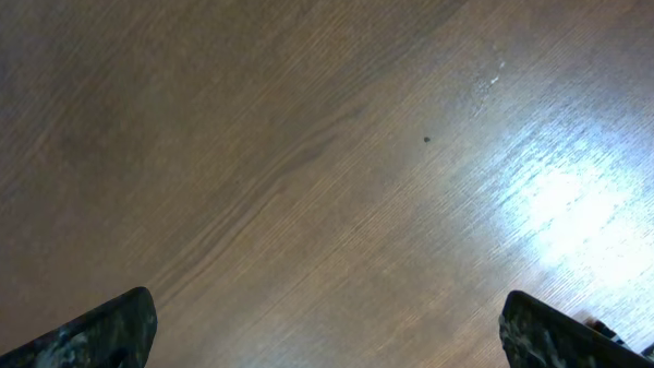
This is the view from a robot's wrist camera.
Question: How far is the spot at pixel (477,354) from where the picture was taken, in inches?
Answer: 14.1

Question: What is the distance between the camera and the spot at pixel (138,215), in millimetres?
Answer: 318

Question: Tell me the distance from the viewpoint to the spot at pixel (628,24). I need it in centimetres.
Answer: 29.2

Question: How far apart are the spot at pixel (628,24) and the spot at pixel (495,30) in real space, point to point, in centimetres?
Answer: 11.1

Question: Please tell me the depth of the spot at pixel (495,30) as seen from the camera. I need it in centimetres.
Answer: 29.1

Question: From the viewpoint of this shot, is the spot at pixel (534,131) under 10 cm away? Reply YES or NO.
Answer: NO.

